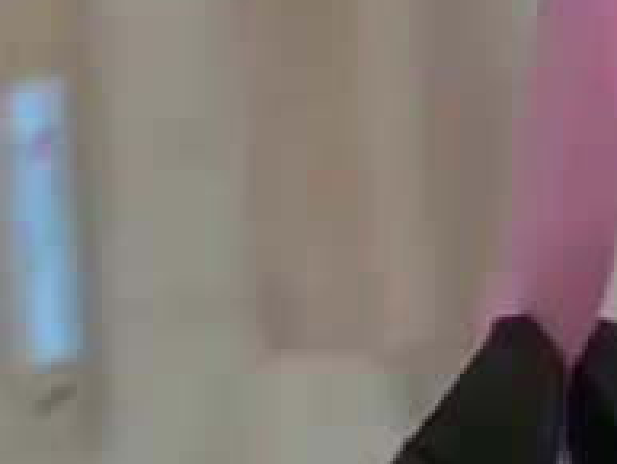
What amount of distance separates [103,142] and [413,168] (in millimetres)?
79

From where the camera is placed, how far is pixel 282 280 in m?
0.279

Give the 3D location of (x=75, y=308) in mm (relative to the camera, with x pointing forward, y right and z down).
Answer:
(285, -59, 20)

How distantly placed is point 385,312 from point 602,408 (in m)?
0.200

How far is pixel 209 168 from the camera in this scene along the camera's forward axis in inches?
10.82

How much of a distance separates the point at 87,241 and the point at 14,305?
0.085 ft

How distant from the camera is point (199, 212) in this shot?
0.277 metres

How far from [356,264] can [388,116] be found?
1.56 inches

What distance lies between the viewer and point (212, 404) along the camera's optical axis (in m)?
0.287

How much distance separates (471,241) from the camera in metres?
0.273

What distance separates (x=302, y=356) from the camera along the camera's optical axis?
0.282 m

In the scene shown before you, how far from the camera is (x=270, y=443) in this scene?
0.288 metres

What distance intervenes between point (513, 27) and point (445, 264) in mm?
64

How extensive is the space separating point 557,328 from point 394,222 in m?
0.176

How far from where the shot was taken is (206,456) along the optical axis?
29.0 cm

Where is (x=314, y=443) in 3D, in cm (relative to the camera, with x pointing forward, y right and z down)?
(28.7, 0.3, 5.7)

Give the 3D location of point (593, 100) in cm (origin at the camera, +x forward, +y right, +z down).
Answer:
(11.2, 3.2, -1.5)

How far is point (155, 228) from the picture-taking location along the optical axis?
0.915 feet
